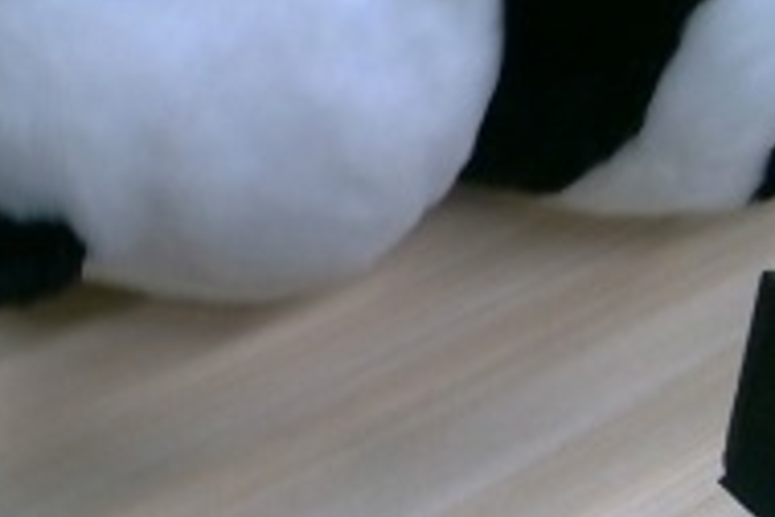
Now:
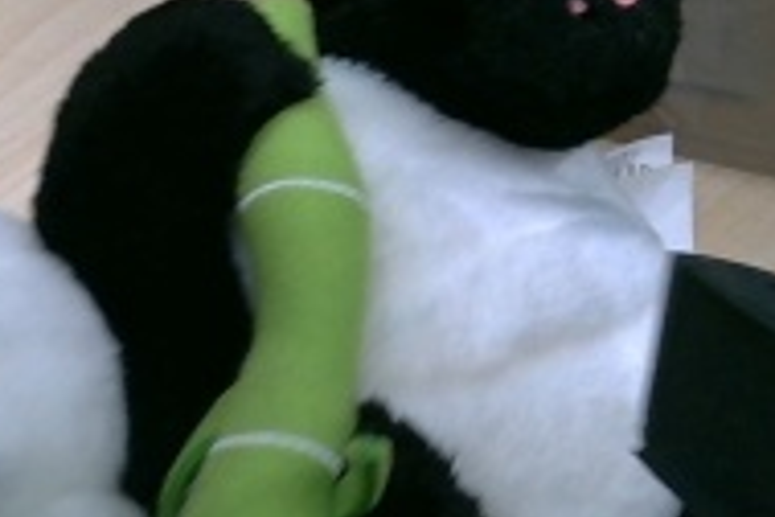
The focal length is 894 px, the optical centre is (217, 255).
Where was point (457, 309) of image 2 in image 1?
out of view
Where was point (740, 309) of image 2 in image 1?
on the gripper
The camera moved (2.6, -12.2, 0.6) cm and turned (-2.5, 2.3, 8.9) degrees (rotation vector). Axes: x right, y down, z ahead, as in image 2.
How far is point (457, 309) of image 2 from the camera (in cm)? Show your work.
Match in image 1: out of view, so can't triangulate
Depth by eye ~ 13.1 cm
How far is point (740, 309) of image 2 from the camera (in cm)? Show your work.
Match in image 1: it moves with the camera, so can't triangulate
Depth by eye ~ 7.9 cm
